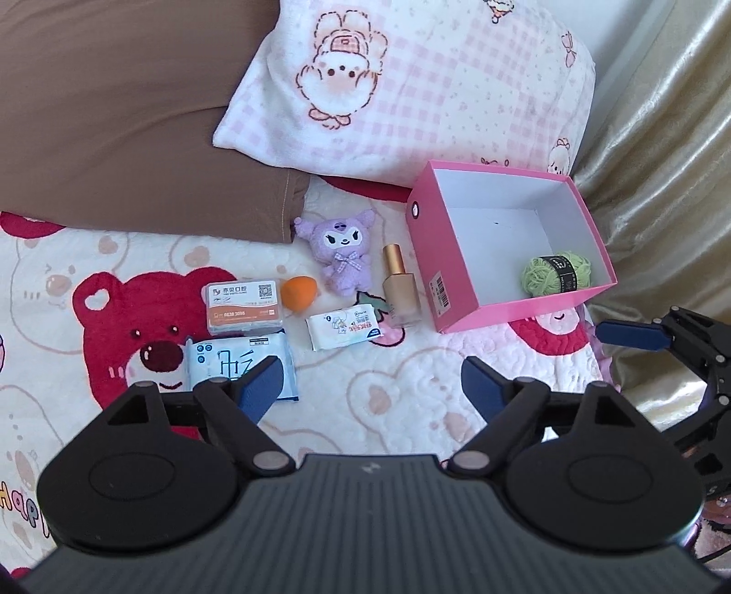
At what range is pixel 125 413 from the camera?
0.228 feet

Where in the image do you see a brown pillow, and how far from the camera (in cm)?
(137, 118), 30.4 cm

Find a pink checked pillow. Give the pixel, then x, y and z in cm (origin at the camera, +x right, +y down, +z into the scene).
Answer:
[433, 86], at (8.9, -26.6, 40.7)

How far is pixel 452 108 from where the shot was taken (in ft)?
1.44

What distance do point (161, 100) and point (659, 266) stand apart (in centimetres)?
99.3

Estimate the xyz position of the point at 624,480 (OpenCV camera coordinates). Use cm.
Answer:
(4.8, 3.8, 4.2)

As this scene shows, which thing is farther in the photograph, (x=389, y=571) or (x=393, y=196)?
(x=393, y=196)

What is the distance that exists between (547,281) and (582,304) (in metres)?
0.15

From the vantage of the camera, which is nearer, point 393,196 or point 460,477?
point 460,477

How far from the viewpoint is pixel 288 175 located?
16.03 inches

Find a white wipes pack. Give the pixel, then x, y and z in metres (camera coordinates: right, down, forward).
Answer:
(343, 328), at (-0.029, 0.056, 0.397)

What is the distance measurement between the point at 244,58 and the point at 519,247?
50.3cm

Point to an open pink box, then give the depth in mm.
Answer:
(431, 256), 436 mm

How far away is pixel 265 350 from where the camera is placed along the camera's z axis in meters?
0.36

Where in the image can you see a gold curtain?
(663, 137)

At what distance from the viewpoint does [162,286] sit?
367 mm

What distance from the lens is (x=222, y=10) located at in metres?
0.30

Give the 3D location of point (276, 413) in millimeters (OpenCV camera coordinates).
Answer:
(-102, 147, 350)

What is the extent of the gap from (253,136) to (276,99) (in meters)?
0.05

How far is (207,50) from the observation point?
0.31 m

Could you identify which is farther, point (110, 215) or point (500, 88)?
point (500, 88)

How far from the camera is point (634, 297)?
0.67m

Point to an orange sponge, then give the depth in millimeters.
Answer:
(298, 294), 391 millimeters
